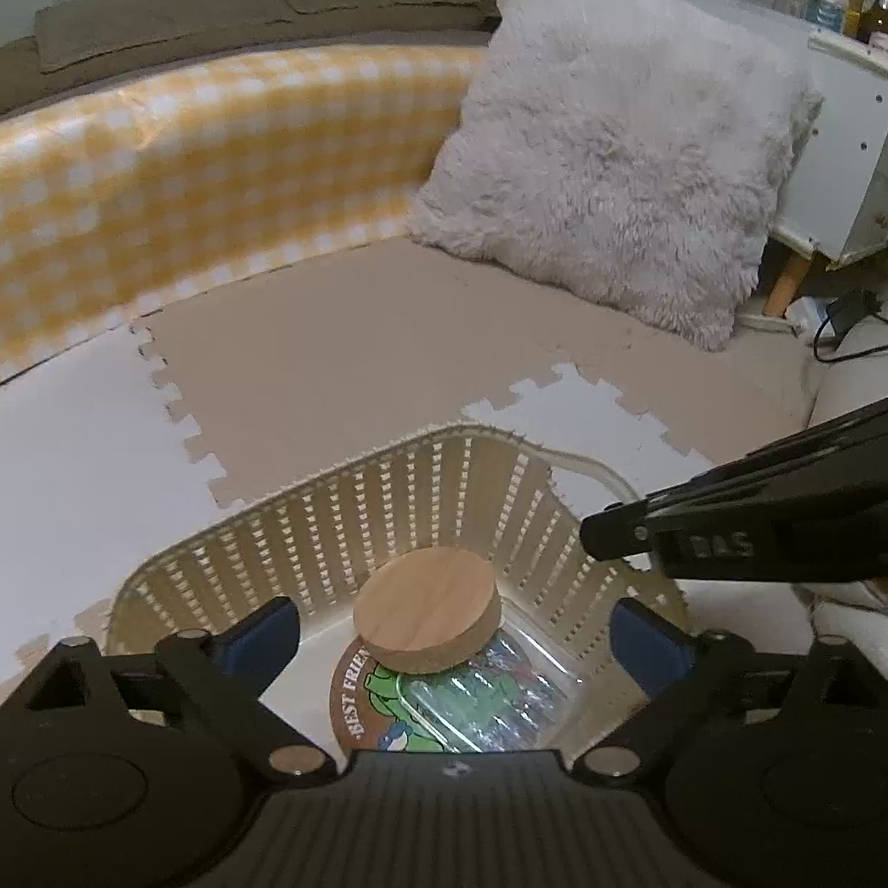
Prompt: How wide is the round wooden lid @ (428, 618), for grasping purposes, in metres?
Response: It measures about 0.067 m.

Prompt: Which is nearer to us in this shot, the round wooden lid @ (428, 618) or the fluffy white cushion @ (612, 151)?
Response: The round wooden lid, I think.

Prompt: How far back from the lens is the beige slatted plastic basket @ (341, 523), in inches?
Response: Maybe 9.0 in.

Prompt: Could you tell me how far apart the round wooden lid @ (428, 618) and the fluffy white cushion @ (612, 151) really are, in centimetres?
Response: It's about 42.6 cm.

